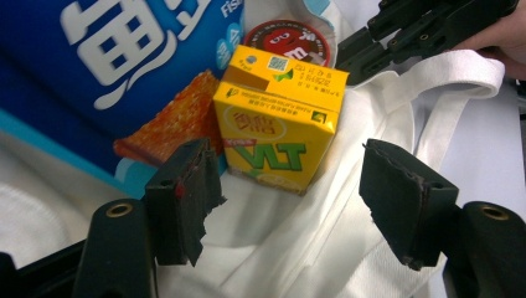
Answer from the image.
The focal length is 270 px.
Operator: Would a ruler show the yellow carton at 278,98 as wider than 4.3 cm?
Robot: Yes
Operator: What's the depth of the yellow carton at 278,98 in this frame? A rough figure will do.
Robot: Roughly 0.14 m
